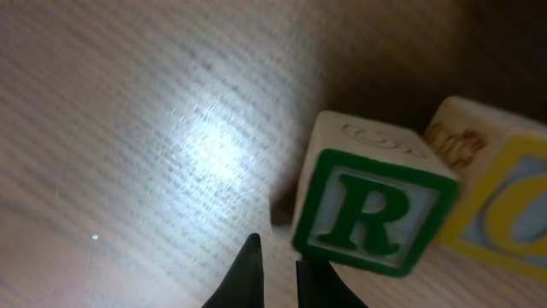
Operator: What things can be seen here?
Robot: A green-framed letter block, a yellow-framed letter block, a wood-grain surface and dark gripper tips.
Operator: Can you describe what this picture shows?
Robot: A close-up of two lettered toy blocks on a brown wood-grain surface, with the dark tips of a gripper at the bottom edge.
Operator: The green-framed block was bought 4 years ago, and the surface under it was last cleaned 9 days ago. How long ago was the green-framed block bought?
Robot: 4 years ago
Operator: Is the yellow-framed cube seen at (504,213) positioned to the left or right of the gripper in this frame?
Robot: right
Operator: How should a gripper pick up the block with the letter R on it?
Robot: Close the jaws gently on two opposite sides of the block and lift it straight up, away from its neighbour.
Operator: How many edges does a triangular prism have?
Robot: Nine edges
